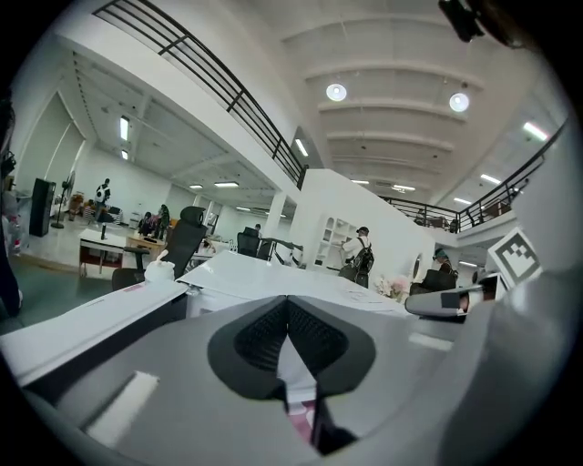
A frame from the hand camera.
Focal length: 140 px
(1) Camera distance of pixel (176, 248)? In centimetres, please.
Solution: 82.1 centimetres from the camera.
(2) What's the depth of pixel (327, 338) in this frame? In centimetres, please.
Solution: Maybe 6.5 centimetres.
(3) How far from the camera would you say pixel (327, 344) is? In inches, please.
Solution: Roughly 2.5 inches.
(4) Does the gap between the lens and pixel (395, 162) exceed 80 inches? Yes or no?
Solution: Yes
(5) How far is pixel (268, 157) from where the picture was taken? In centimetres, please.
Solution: Looks like 249.6 centimetres.
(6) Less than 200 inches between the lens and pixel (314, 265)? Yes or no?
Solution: Yes
